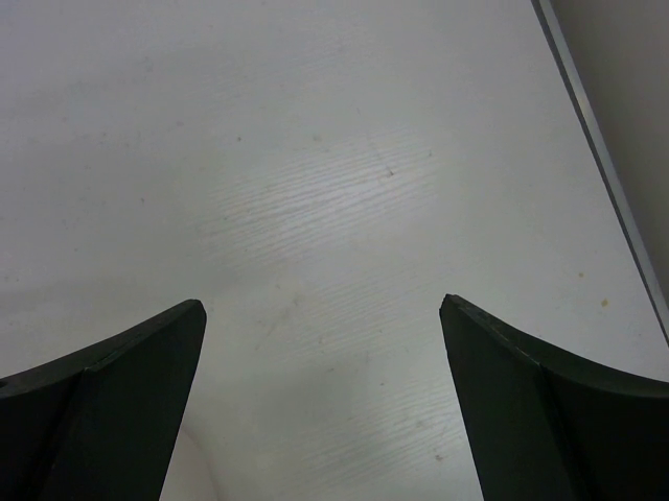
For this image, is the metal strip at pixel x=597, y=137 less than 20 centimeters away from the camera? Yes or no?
no

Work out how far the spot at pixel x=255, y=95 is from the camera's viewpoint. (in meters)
0.325 meters

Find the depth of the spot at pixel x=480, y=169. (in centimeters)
34.4 centimeters

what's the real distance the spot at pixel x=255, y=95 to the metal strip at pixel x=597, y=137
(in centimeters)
30.0 centimeters

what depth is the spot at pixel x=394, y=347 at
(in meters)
0.323 meters

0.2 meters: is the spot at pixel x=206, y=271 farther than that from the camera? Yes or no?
yes

